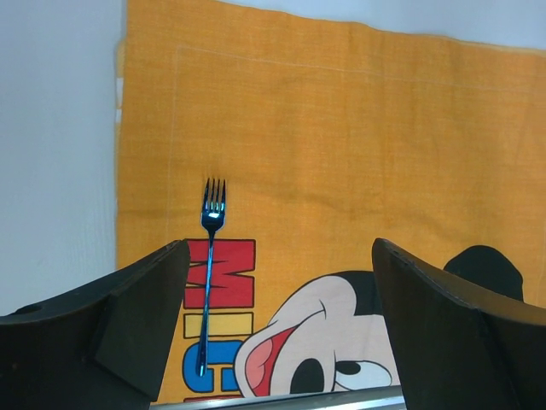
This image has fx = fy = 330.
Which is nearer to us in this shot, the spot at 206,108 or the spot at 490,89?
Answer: the spot at 206,108
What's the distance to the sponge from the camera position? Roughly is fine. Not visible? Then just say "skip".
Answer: skip
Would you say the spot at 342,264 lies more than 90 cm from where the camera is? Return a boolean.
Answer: false
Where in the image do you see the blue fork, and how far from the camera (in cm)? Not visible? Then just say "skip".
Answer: 210,264, 35 cm
